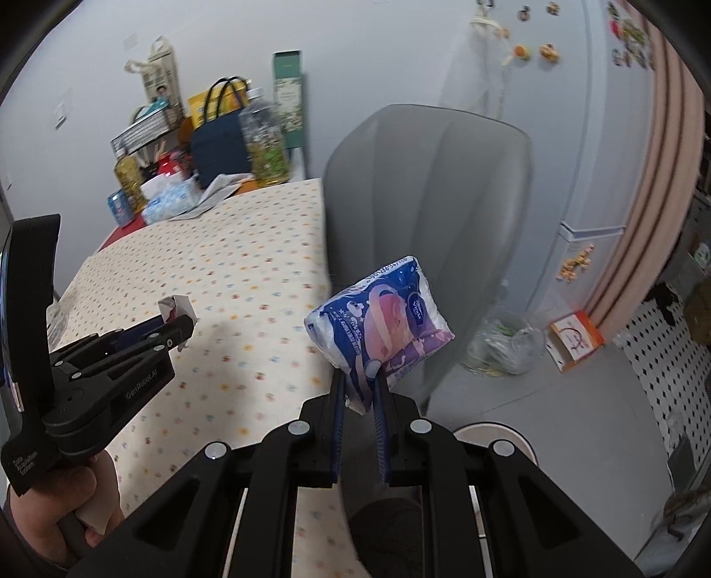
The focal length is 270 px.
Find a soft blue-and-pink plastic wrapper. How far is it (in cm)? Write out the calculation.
Pixel: (383, 323)
Endpoints: (354, 284), (406, 373)
Apparent size = sqrt((406 - 354)**2 + (373 - 284)**2) = 103 px
True size ~ 5.3 cm
Distance from the camera = focal length * true size / apparent size = 270 * 5.3 / 103 = 13.9 cm
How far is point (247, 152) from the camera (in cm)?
54.8
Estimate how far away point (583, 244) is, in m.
0.66
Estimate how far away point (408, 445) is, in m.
0.07
